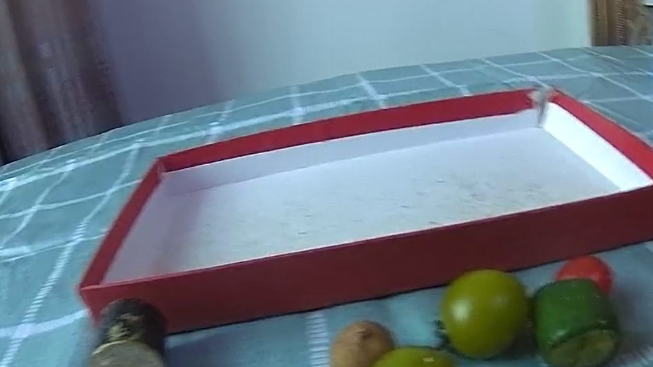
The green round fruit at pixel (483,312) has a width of 3 centimetres.
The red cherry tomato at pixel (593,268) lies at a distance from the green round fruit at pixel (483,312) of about 6 centimetres.
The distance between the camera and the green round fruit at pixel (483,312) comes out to 18 centimetres.
